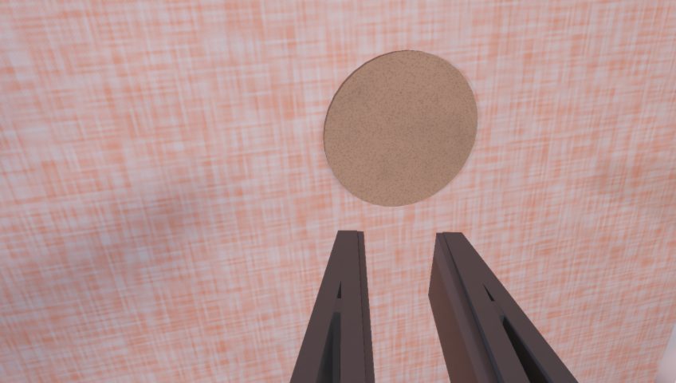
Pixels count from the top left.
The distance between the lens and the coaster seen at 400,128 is 10.2 inches.
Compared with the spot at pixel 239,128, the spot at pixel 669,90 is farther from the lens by 1.9 inches.
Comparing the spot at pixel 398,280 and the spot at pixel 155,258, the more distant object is the spot at pixel 398,280.
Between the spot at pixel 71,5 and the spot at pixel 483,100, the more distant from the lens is the spot at pixel 483,100.
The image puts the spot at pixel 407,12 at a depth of 9.3 inches.
